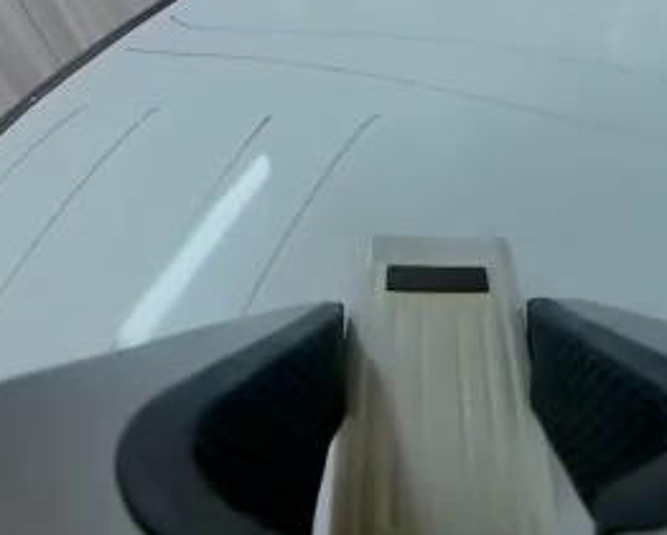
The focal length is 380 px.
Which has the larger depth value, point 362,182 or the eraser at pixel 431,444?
point 362,182
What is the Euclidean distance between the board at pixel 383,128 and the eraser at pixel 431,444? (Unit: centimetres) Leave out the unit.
17.1
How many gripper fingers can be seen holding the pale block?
Two gripper fingers can be seen.
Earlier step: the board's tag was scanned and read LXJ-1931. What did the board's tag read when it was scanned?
LXJ-1931
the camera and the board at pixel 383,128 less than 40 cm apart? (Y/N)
Y
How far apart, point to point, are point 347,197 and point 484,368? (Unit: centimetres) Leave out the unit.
11.7
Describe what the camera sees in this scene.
A gripper with dark, ridged fingertips holds a pale cream block that has a black rectangle near its far end. Beyond it is a glossy white surface with several thin dark lines drawn on it and a bright streak of reflected light. A dark edge and a brownish striped surface show in the top left corner.
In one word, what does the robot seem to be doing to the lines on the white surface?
Erasing
